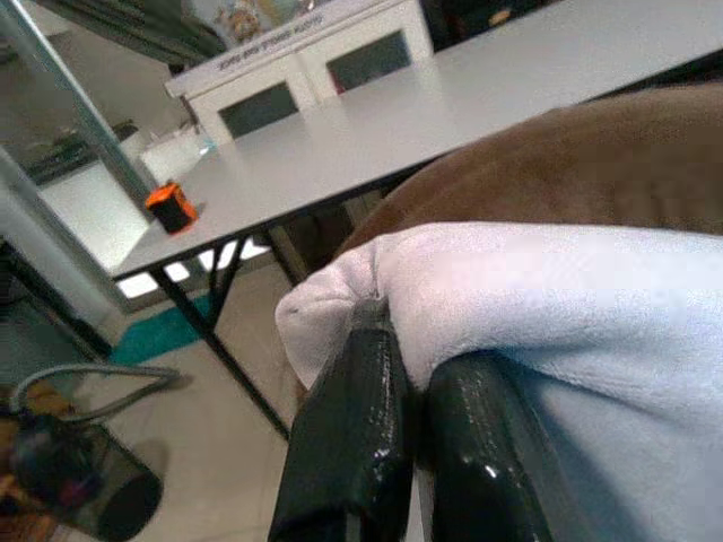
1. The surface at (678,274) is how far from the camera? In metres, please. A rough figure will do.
Around 0.08 metres.
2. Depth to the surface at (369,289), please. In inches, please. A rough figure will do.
Its depth is about 4 inches.
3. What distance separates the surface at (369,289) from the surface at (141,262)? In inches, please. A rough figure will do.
About 34 inches.
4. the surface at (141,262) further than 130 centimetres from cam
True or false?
False.
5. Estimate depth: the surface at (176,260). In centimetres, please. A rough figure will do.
It's roughly 86 centimetres from the lens.
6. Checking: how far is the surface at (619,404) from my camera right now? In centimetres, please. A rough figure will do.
That's 8 centimetres.
